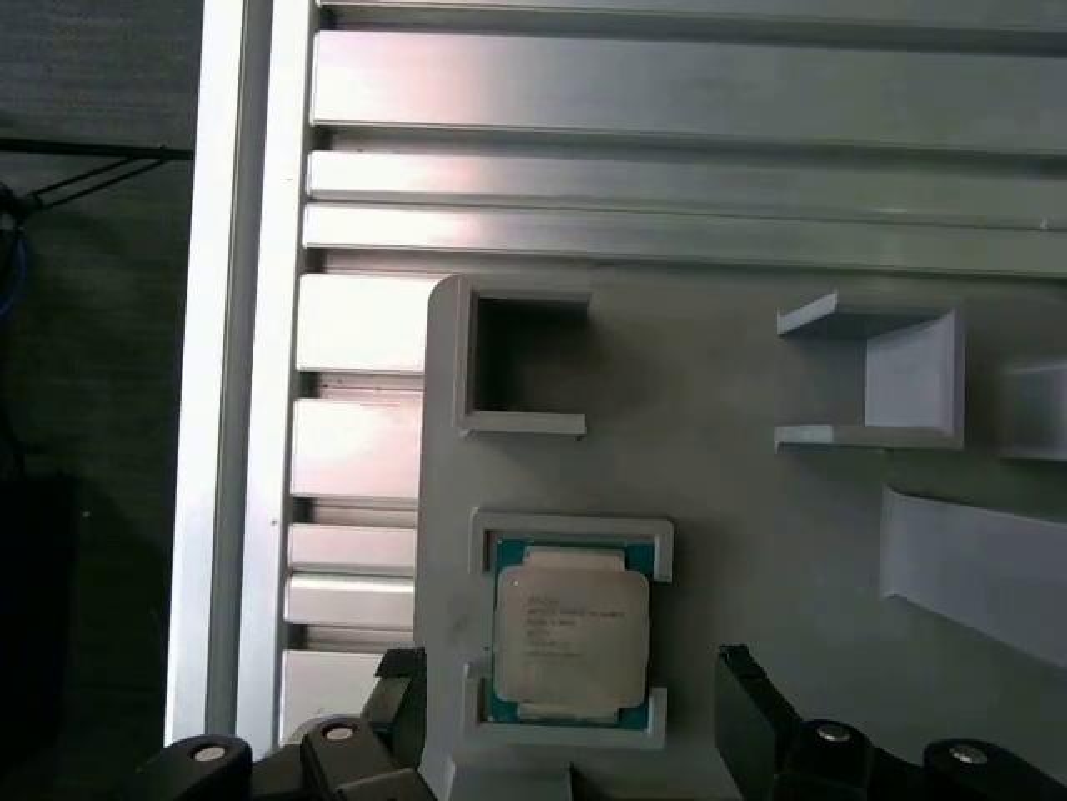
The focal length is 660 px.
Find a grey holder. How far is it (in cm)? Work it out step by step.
Pixel: (912, 342)
Edge pixels: (869, 446), (871, 296)
Span in the image = √((871 - 869)² + (446 - 296)²) = 150 px
Real span ≈ 3.7 cm
Depth = focal length · real span / span in the image = 660 · 3.7 / 150 = 16.3 cm
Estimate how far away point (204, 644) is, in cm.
20.9
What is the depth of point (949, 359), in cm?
16.2
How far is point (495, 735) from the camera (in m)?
0.189
